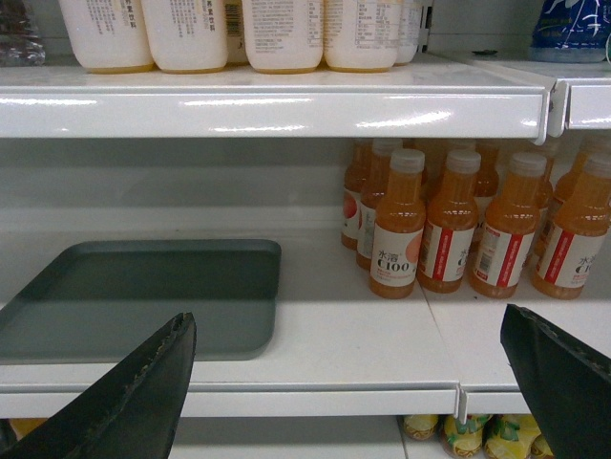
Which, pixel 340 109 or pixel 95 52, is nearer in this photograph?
pixel 340 109

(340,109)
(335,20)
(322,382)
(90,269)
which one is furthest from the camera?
(90,269)

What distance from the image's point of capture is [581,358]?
79mm

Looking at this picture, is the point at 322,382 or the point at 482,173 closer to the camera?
the point at 322,382

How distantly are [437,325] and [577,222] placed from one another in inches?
8.37

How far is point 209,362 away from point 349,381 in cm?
15.2

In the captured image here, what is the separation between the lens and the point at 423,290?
0.535 m

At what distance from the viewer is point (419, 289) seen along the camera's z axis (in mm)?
537

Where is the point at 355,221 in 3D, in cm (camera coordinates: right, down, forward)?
(6.5, -2.5, 59.0)

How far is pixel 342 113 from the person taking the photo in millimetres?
261

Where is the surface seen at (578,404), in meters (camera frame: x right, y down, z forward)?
(0.053, 0.033, 0.076)

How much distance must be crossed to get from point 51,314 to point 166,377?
1.670 feet

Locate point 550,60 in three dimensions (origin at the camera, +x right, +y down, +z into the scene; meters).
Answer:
(0.258, -0.193, 0.417)

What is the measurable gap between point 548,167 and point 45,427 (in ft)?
1.798

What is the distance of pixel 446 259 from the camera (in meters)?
0.507

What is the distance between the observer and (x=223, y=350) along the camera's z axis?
42.4cm

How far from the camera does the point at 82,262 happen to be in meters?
0.592

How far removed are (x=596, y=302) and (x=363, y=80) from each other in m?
0.461

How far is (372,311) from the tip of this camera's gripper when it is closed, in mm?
408

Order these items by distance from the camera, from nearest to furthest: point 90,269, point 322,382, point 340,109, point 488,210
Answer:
1. point 340,109
2. point 322,382
3. point 488,210
4. point 90,269

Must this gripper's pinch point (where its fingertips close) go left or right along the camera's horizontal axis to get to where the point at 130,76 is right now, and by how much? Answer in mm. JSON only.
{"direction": "left", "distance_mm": 151}

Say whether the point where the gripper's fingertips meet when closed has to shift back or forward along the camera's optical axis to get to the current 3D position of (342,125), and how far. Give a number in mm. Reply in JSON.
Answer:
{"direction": "forward", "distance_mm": 163}

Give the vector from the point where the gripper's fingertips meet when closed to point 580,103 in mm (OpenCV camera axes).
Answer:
(170, -113, 156)

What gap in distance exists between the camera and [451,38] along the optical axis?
57.0cm

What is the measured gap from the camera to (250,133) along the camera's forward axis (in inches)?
10.30

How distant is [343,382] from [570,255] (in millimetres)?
332
